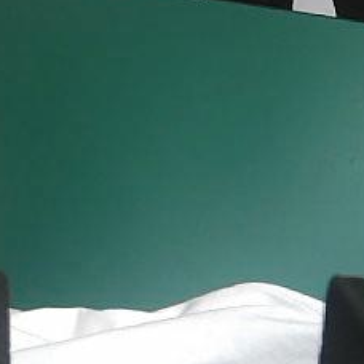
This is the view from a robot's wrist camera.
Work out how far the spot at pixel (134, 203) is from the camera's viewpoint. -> 559 millimeters
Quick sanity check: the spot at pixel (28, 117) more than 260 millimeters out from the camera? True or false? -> True
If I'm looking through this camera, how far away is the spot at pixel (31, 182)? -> 571 millimeters
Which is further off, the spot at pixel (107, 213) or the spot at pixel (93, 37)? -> The spot at pixel (93, 37)
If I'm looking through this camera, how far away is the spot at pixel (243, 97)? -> 606 millimeters
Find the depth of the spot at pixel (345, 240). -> 536 millimeters
